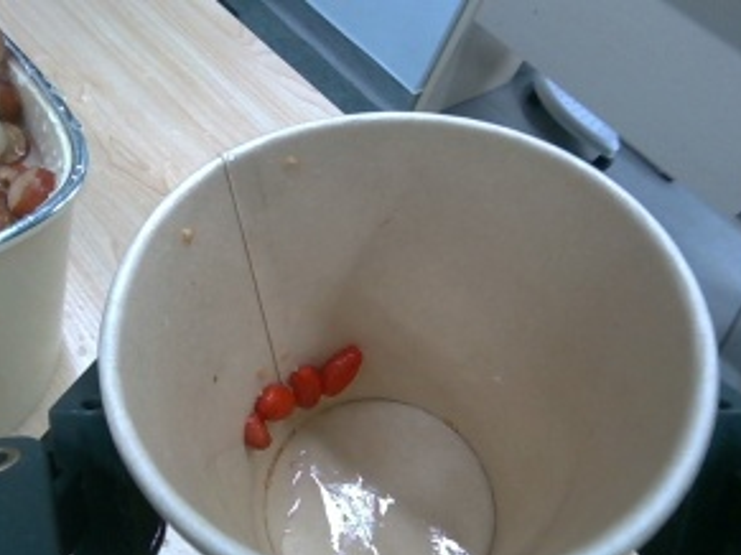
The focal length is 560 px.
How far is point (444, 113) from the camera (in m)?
1.687
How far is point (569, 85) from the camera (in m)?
1.276
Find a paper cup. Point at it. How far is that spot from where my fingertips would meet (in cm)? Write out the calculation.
Where the fingertips would meet: pixel (373, 337), depth ≈ 11.2 cm
Paper cup: pixel (411, 235), depth ≈ 11.2 cm
Forward = object depth - fingertip depth = 11.2 - 11.2 = 0.0 cm
Right of the fingertips ≈ 0.8 cm
Down from the fingertips ≈ -2.1 cm
Total distance = √(forward² + right² + down²) = √(0.0² + 0.8² + (-2.1)²) = 2.2 cm
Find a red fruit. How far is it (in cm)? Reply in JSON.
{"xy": [339, 370], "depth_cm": 14.4}
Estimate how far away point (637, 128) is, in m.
1.216
